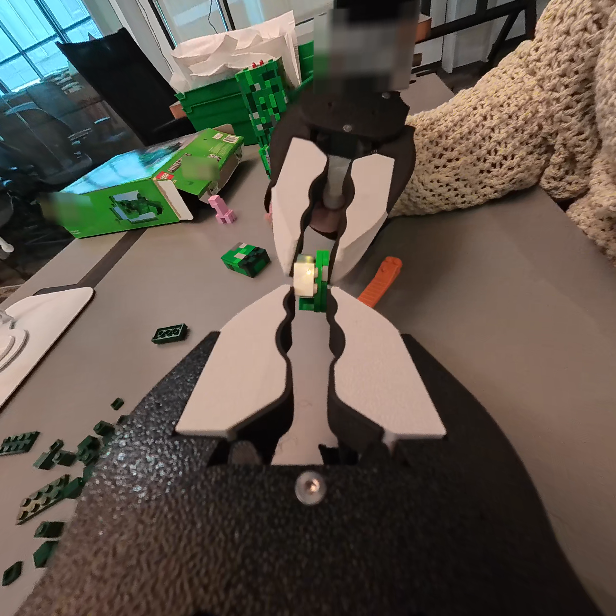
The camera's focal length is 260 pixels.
Is it the case that the spot at (291, 31) lies farther from the camera than the grey table at pixel (466, 333)?
Yes
Estimate depth: the spot at (600, 391).
0.145 metres.
Along the viewing direction, how far away is the spot at (458, 373)?
Estimated at 0.170 metres.
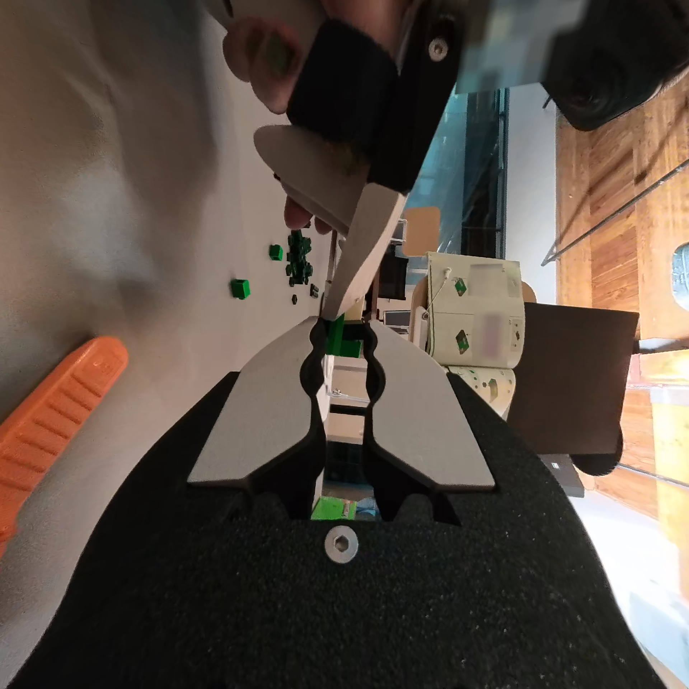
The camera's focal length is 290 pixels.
Is it the case that the green assembly at pixel (341, 343) lies farther from the camera than the spot at (594, 146)?
No
Estimate depth: the spot at (354, 417).
3.887 metres.
Along the viewing direction, how far away is the spot at (662, 663)?
Estimated at 2.099 metres.
